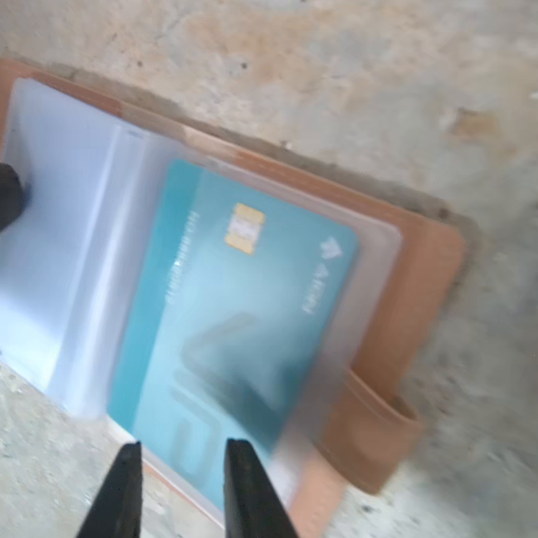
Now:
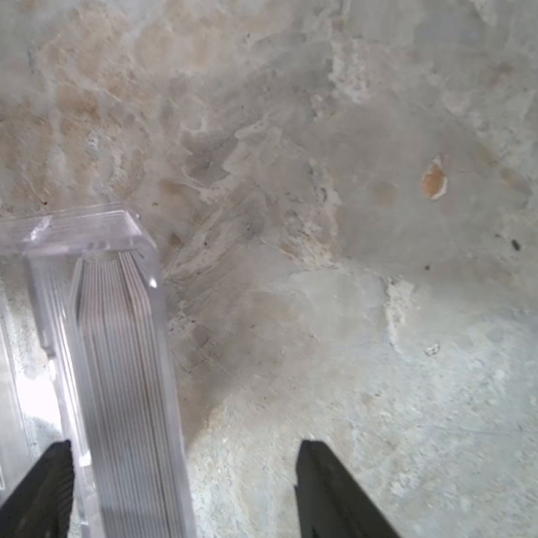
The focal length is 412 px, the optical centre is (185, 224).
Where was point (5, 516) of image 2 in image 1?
on the gripper
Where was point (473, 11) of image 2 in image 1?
out of view
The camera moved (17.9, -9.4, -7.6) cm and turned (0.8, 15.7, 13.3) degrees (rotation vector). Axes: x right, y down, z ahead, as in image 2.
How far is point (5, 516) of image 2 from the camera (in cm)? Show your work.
In image 1: it moves with the camera, so can't triangulate
Depth by eye ~ 7.2 cm
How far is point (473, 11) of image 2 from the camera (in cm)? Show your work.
In image 1: out of view, so can't triangulate
Depth by eye ~ 12.9 cm
